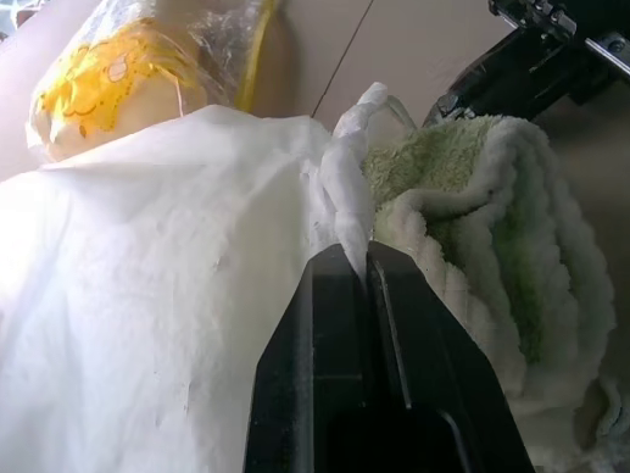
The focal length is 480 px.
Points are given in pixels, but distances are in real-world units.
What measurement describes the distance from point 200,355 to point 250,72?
290 millimetres

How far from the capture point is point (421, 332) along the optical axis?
2.64 inches

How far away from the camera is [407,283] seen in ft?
0.249

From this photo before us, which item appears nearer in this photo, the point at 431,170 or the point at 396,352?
the point at 396,352

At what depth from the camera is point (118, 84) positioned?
0.298 meters

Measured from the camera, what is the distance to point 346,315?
2.77 inches

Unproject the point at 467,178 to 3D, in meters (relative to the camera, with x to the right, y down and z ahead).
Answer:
(0.049, -0.019, 0.154)

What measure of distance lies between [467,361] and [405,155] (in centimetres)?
11.3

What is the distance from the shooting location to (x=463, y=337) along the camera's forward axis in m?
0.069

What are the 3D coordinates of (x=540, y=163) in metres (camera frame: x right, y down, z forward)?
(0.074, -0.024, 0.157)

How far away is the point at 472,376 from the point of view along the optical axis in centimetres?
6.4

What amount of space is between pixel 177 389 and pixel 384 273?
0.054 metres

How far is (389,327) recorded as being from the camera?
67 millimetres

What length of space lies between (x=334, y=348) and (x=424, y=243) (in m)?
0.072

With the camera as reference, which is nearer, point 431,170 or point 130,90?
point 431,170

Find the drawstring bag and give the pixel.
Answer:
[138,341]

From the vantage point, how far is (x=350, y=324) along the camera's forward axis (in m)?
0.069
